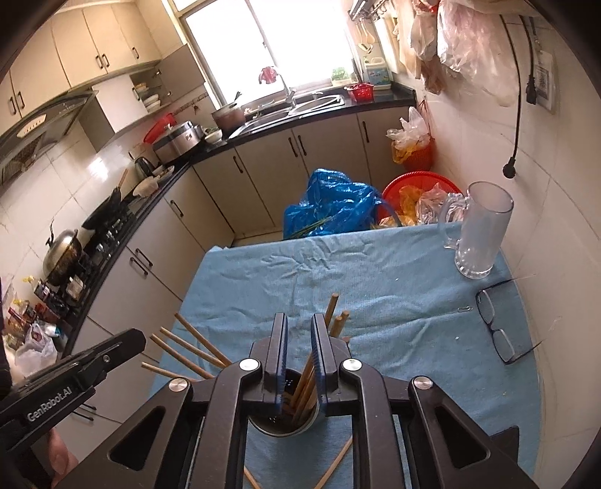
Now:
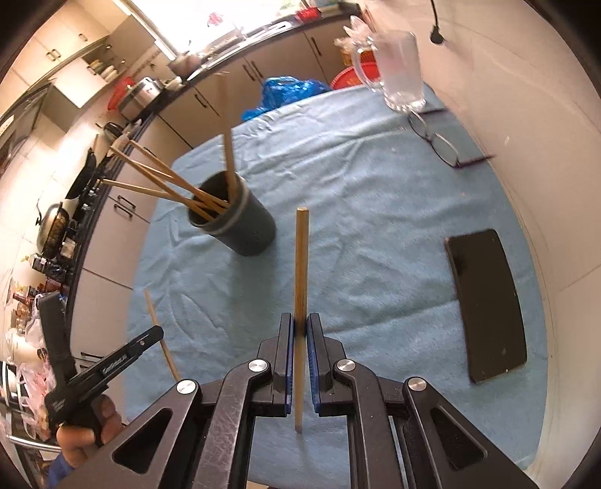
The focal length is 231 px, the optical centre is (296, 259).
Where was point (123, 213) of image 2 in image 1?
[138, 269]
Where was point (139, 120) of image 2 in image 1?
[172, 167]
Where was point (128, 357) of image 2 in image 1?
moved
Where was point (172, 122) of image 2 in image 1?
[206, 179]
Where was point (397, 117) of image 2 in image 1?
[466, 289]
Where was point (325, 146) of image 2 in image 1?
[390, 320]
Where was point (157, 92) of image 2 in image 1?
[195, 142]
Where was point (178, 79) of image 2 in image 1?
[220, 133]
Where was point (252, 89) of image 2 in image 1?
[294, 166]
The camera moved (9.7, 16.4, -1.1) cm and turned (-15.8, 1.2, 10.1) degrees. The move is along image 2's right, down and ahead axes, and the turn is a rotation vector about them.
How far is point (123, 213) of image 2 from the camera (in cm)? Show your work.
Match in image 1: (138, 269)
Lens distortion: too large to triangulate
Estimated depth ≈ 92.7 cm
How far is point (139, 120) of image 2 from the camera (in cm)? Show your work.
Match in image 1: (172, 167)
Lens distortion: too large to triangulate
Estimated depth ≈ 104.7 cm
